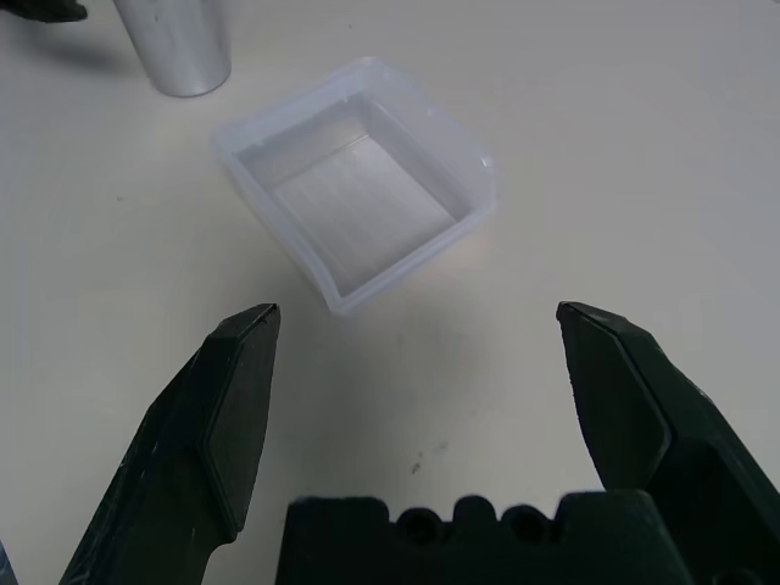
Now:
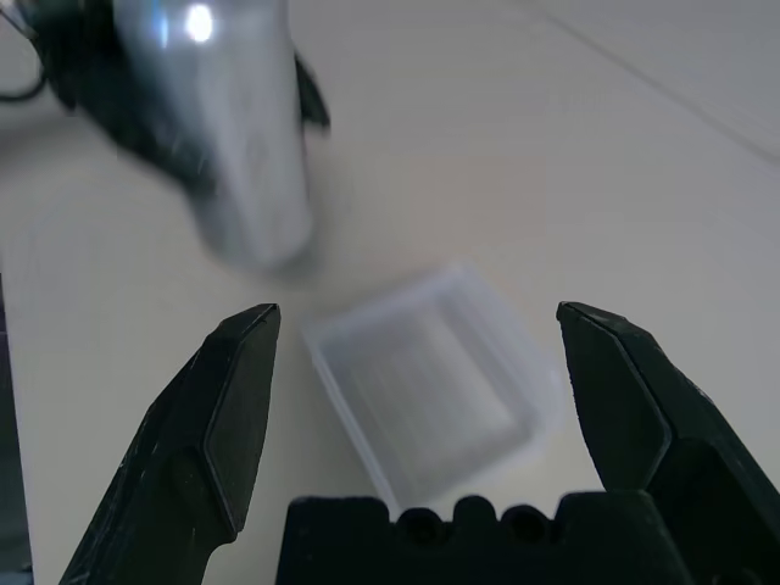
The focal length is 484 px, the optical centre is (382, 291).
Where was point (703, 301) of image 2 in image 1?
[648, 102]
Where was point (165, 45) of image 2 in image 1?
out of view
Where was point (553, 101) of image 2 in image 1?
out of view
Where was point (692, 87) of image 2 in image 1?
out of view
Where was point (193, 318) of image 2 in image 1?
[124, 177]
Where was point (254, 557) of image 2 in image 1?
hidden
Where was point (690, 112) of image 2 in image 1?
out of view
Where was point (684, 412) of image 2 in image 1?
on the gripper
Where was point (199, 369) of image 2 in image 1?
on the gripper
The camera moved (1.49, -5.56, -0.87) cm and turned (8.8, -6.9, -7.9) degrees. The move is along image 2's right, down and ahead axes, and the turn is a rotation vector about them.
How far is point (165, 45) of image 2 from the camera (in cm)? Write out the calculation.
In image 1: out of view, so can't triangulate
Estimated depth ~ 16.2 cm
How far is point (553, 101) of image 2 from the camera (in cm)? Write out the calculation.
In image 1: out of view, so can't triangulate
Estimated depth ~ 46.6 cm
